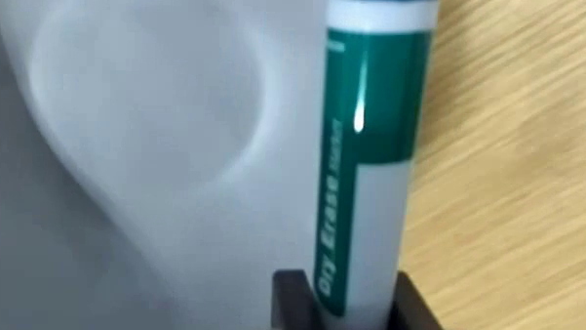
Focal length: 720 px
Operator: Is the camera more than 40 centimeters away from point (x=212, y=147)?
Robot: no
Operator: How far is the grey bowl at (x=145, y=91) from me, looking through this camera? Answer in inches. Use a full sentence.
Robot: The grey bowl at (x=145, y=91) lies at roughly 10.8 inches from the camera.
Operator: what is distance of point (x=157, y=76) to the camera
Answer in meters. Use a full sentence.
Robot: The depth of point (x=157, y=76) is 0.272 meters.
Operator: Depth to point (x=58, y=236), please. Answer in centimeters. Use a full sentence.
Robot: The distance between the lens and point (x=58, y=236) is 27.5 centimeters.
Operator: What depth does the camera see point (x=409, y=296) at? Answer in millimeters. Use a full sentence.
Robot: From where the picture was taken, point (x=409, y=296) is about 154 millimeters away.
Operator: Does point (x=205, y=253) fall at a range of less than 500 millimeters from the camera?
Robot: yes
